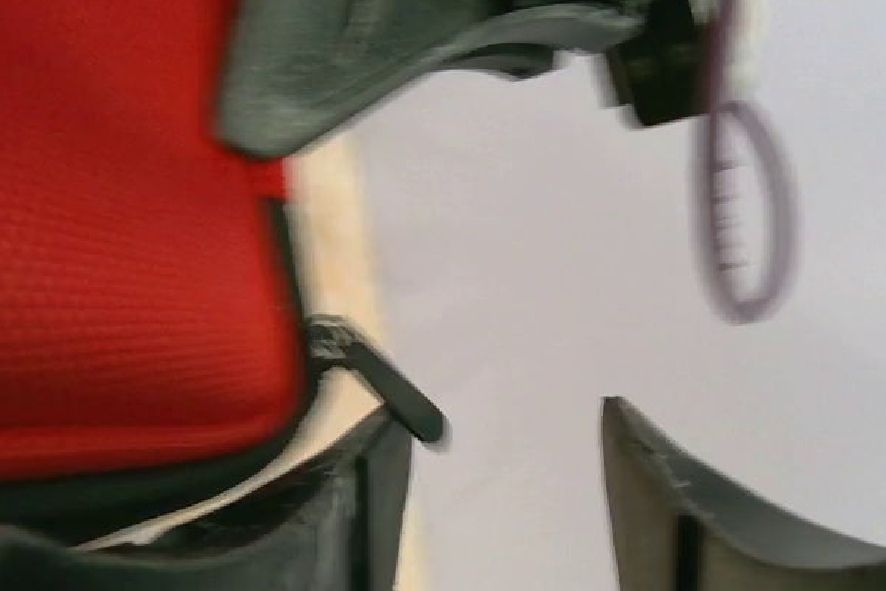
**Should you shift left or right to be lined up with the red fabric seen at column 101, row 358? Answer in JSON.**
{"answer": "left"}

